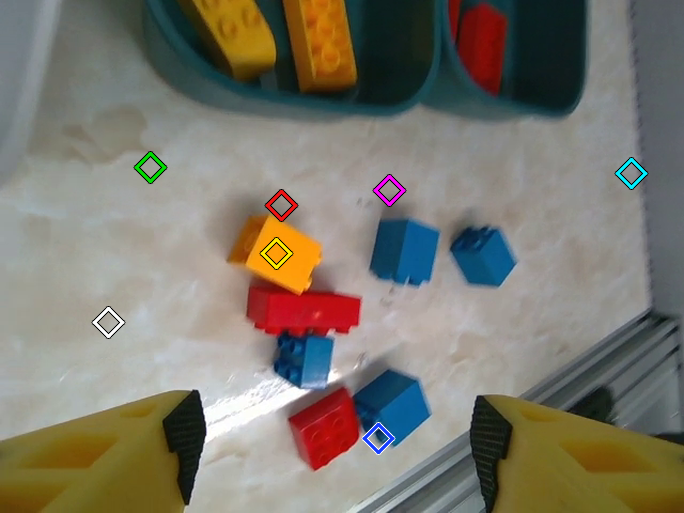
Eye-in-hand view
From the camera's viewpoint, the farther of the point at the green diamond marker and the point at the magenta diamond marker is the point at the magenta diamond marker.
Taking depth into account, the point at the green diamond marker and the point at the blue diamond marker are 22.3 centimeters apart.
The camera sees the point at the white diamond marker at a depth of 21.8 centimeters.
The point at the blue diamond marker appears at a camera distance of 28.5 centimeters.
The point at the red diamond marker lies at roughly 26.8 centimeters from the camera.
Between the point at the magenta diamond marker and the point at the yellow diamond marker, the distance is 11.9 centimeters.
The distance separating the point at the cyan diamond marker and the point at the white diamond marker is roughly 58.6 centimeters.
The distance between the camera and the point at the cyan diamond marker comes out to 51.5 centimeters.
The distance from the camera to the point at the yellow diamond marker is 23.3 centimeters.
